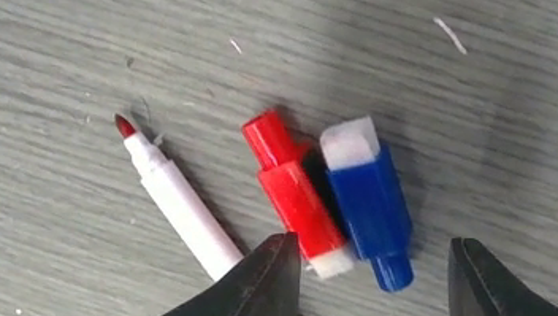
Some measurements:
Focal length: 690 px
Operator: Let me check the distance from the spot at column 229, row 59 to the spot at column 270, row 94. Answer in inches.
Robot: 0.5 inches
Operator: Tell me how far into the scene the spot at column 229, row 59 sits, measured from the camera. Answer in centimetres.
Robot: 16.1 centimetres
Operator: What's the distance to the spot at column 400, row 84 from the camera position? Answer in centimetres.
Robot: 15.1 centimetres
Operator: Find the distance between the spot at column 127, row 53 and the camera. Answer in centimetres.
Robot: 16.9 centimetres
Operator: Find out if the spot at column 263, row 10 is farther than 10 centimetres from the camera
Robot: yes
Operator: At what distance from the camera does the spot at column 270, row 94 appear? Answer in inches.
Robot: 6.4 inches
